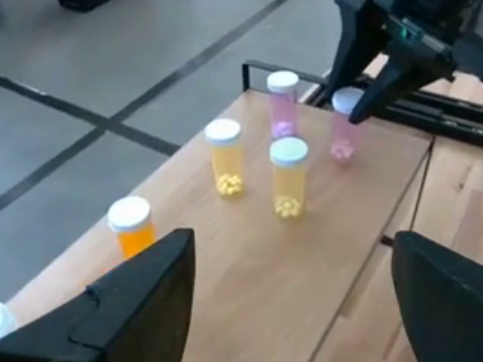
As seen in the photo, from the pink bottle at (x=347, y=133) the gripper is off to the left.
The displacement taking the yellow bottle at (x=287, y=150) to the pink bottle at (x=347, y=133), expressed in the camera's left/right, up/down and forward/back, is 2.2 inches right, 0.7 inches up and 3.0 inches forward.
